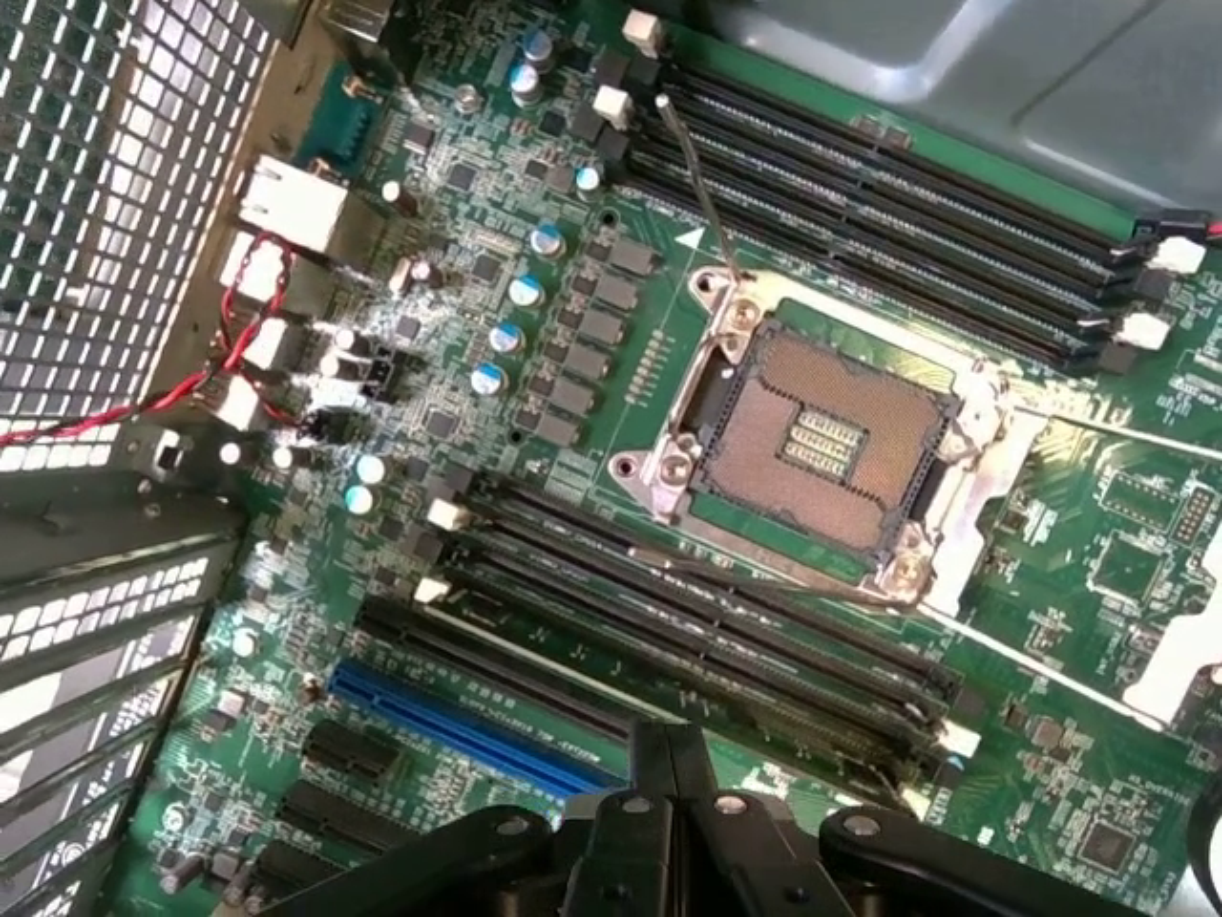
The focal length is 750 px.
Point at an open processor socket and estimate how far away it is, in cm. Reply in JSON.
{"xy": [814, 438], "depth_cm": 21.0}
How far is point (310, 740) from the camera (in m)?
0.213
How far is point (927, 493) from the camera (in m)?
0.208
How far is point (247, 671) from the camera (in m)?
0.224
